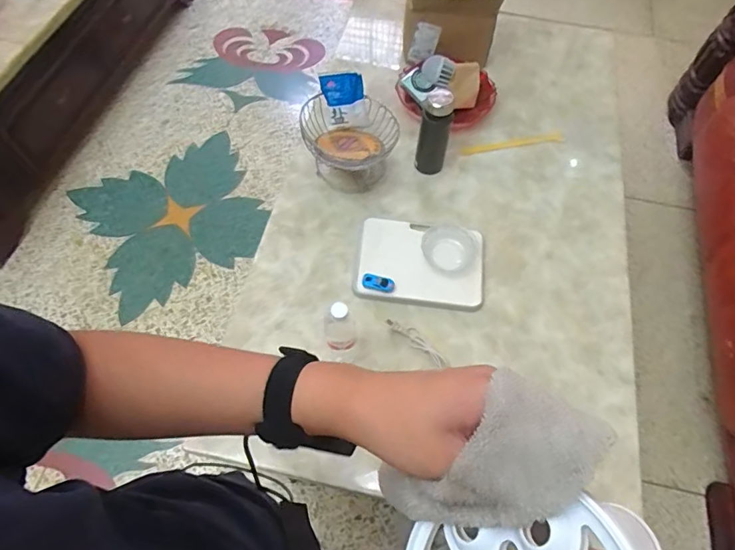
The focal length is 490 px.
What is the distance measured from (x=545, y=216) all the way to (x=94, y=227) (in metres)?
1.530

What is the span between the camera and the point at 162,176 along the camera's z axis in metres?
1.892

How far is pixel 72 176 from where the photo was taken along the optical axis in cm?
182.2

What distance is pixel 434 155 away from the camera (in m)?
1.289

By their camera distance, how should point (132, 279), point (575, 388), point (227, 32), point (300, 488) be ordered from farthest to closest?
point (227, 32) > point (132, 279) > point (300, 488) > point (575, 388)

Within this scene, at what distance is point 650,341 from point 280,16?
2.182m

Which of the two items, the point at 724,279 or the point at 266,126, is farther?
the point at 266,126

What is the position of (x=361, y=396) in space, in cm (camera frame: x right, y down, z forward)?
(-0.4, 8.1, 32.6)

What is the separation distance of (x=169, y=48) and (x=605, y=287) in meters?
2.072

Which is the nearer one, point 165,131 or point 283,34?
point 165,131

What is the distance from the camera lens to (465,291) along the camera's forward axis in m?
1.120

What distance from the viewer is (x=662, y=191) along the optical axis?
189.7cm

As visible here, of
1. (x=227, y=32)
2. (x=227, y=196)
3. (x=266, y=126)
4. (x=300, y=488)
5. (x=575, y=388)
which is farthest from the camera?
(x=227, y=32)

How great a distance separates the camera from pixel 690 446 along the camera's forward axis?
1.454m

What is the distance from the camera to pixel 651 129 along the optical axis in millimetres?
2105

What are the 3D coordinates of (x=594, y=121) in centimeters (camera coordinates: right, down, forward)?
(67.4, -45.5, 144.9)

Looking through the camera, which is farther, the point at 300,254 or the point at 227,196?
the point at 227,196

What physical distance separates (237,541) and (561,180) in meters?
1.226

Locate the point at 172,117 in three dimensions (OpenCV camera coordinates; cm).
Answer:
(-81.5, -65.8, 203.6)

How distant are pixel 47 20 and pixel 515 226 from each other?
1581mm

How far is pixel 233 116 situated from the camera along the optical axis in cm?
207.4

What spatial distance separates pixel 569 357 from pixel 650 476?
63.8 centimetres

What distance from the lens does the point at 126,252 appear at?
1.728 metres
